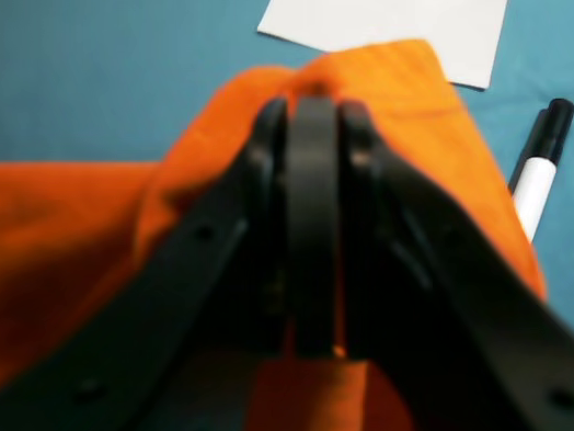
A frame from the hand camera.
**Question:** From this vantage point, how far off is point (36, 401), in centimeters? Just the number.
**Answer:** 5.9

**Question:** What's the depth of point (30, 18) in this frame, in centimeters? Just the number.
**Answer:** 35.0

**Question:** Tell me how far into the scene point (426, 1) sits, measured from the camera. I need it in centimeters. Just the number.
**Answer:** 34.6

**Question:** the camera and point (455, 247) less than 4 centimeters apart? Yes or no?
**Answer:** no

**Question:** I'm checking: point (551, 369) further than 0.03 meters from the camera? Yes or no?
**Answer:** yes

